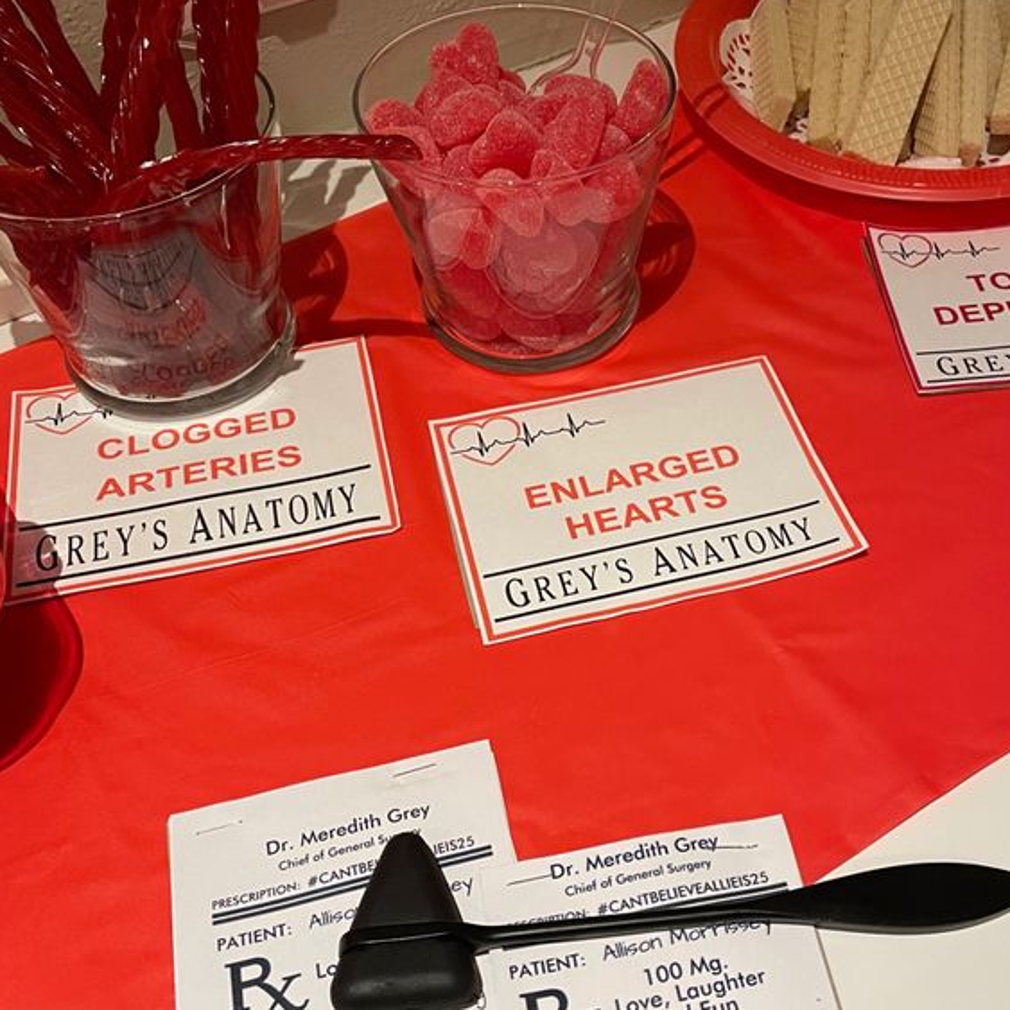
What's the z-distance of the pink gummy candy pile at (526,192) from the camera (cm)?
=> 64.9 cm
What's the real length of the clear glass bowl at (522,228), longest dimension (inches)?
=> 5.3 in
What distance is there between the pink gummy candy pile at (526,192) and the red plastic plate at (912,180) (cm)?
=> 18.8 cm
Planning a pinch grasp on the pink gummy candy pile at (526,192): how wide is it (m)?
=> 0.121 m
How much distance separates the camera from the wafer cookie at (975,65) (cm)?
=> 77.9 cm
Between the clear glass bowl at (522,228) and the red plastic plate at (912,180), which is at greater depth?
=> the red plastic plate
